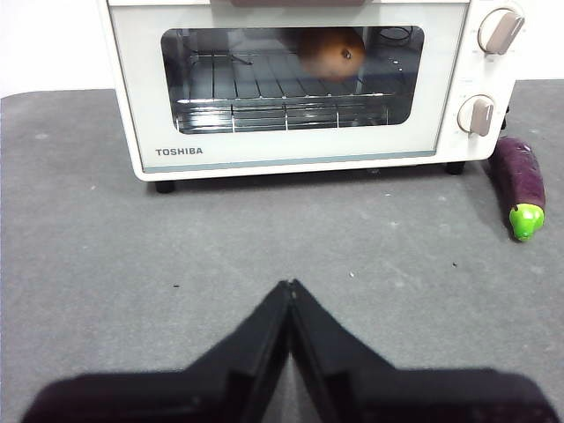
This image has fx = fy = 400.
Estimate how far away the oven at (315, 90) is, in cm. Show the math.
True size: about 35.4 cm
Opposite edges: (116, 90), (511, 90)
Size in the image = 511 - 116 = 395 px
Distance from the camera = focal length * true size / size in the image = 400 * 35.4 / 395 = 35.8 cm
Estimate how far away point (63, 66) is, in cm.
68.8
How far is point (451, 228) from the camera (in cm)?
36.1
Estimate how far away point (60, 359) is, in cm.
24.5
